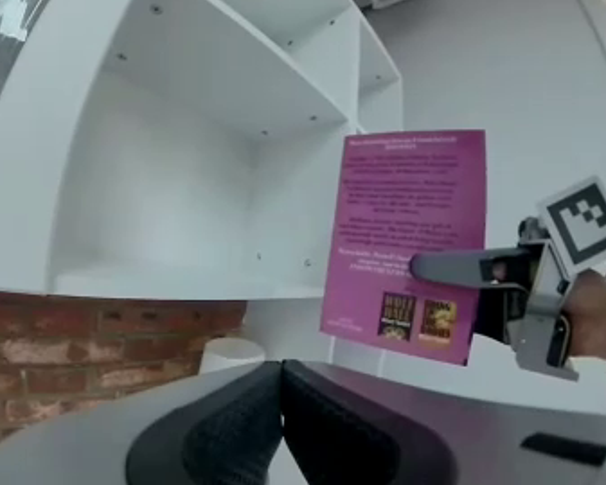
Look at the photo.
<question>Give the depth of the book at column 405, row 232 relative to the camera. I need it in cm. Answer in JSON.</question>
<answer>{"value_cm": 28.1}</answer>
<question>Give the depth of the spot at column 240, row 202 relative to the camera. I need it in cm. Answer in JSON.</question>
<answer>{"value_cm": 58.6}</answer>
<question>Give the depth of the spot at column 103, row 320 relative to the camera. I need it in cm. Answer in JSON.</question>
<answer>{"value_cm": 41.4}</answer>
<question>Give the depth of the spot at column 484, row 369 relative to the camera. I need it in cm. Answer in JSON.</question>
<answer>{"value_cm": 74.5}</answer>
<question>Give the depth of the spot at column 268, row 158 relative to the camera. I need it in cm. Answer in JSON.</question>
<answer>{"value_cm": 58.2}</answer>
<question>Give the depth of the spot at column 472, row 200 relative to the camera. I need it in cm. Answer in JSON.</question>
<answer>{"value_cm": 25.5}</answer>
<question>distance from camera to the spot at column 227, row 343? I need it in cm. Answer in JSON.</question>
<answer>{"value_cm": 49.3}</answer>
